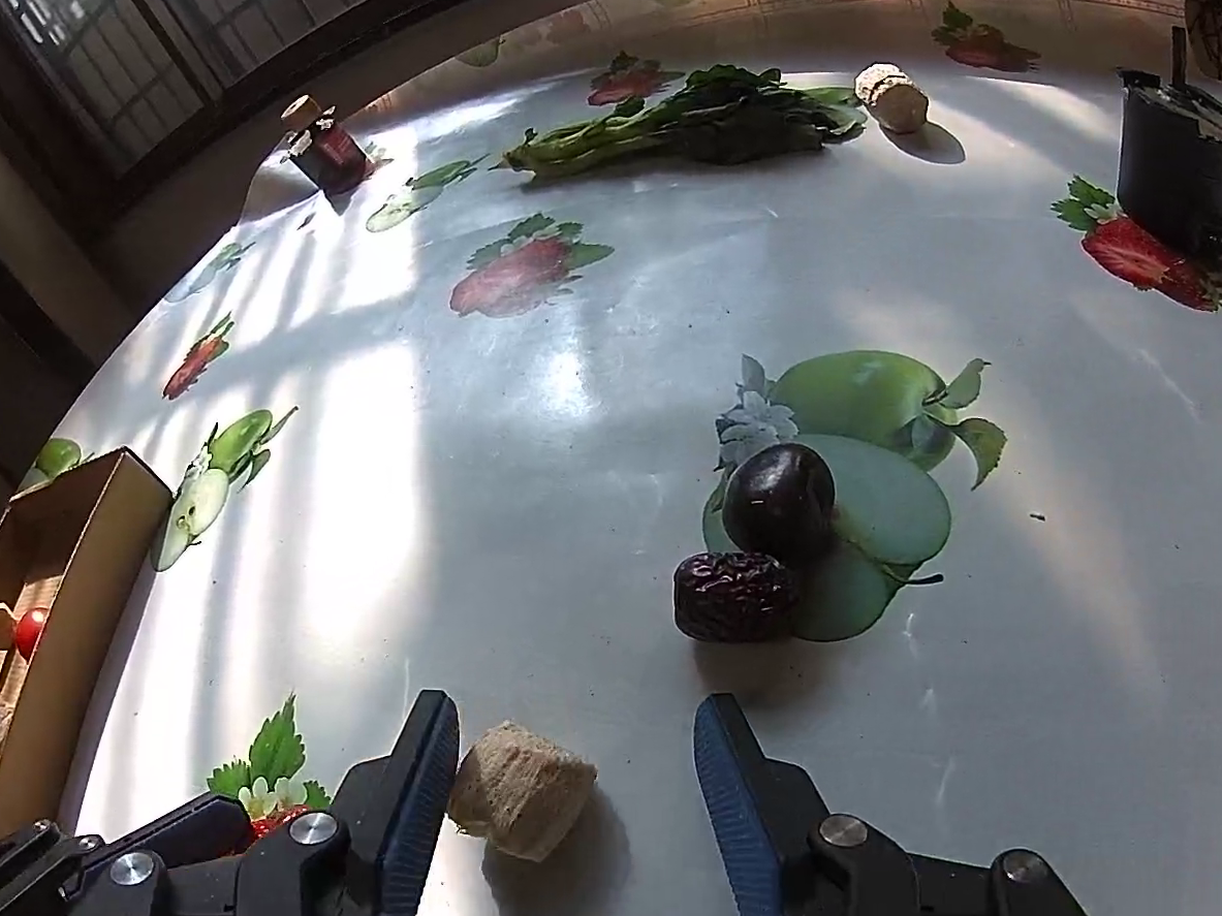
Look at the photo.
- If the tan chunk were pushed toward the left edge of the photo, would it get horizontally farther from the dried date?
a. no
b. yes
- b
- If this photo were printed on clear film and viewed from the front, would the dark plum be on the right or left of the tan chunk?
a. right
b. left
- a
